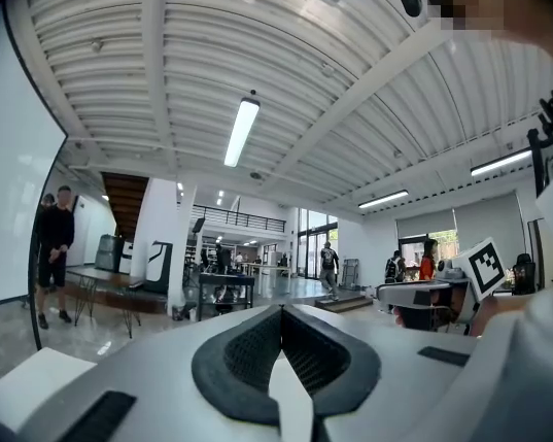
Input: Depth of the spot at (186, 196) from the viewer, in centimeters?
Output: Maybe 294.6 centimeters.
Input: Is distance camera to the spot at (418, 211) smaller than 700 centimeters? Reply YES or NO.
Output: YES
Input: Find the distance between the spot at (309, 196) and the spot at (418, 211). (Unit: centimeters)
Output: 326.7 centimeters
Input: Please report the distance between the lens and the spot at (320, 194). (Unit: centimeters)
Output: 389.3 centimeters from the camera.
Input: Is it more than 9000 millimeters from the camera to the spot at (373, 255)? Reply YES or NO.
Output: NO
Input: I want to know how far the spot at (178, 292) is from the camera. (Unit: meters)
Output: It's roughly 2.429 meters from the lens.
